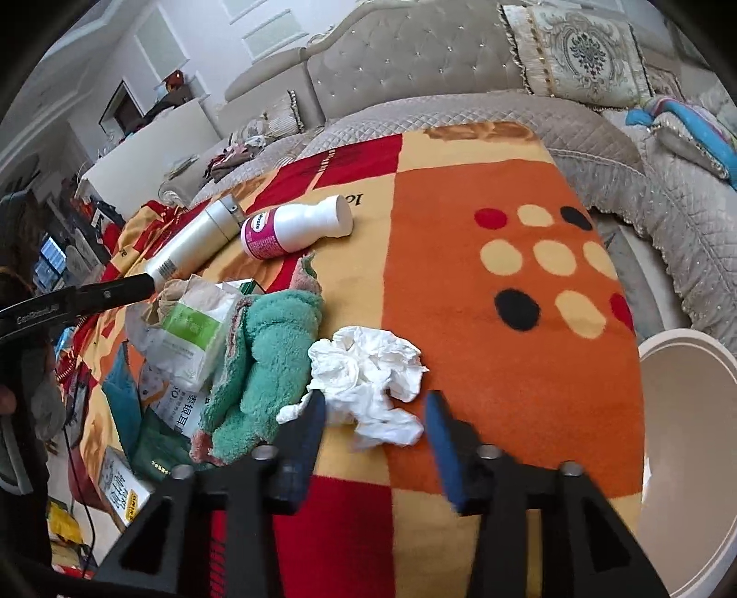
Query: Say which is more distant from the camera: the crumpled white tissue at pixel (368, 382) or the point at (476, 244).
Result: The point at (476, 244)
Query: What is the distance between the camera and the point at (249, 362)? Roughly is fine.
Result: 16 cm
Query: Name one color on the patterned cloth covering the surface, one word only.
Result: Orange
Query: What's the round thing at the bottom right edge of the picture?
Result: It's an open, pale bin or bucket, partly cut off by the frame.
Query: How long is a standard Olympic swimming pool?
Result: An Olympic swimming pool is 50 meters long.
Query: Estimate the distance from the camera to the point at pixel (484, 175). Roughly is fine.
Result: 25 cm
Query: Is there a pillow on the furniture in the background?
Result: Yes, there is.
